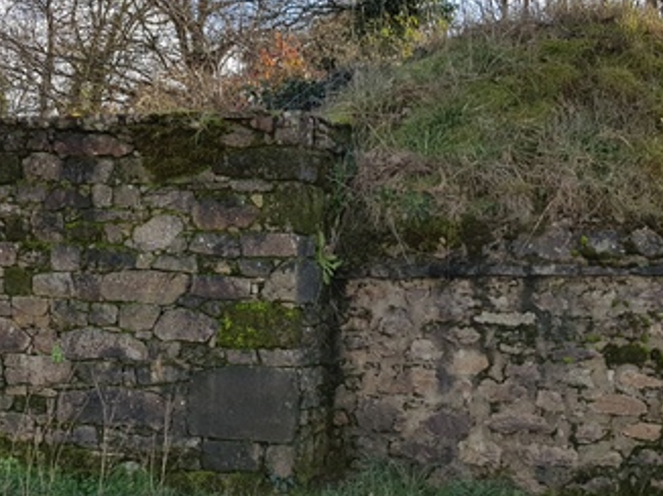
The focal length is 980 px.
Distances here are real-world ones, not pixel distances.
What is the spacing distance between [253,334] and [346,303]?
764 millimetres

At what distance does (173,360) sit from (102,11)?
1463 cm

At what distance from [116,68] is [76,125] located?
12832 millimetres

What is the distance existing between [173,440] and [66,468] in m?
0.78

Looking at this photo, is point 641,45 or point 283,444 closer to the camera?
point 283,444

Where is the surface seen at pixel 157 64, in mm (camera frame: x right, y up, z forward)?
(-3323, 3499, 18768)

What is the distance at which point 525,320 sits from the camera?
6305 millimetres

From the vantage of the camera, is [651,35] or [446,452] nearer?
[446,452]

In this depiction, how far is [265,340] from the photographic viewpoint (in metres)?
6.26

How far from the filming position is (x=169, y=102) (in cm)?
914

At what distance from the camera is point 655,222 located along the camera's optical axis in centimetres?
625

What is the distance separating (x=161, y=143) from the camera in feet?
21.1

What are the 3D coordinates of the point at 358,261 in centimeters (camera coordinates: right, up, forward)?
(18, -9, 660)

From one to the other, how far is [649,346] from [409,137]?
219cm

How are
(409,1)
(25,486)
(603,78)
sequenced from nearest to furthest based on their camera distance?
1. (25,486)
2. (603,78)
3. (409,1)

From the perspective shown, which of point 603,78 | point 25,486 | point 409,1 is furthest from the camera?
point 409,1

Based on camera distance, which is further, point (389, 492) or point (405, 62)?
point (405, 62)

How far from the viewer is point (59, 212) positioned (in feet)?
21.5

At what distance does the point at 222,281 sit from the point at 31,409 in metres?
1.62

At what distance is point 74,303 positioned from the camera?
6.53 metres

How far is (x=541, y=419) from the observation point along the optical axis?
6.28m

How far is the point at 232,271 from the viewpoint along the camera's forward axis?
20.8ft

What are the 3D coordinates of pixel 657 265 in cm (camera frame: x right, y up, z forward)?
(203, -11, 615)
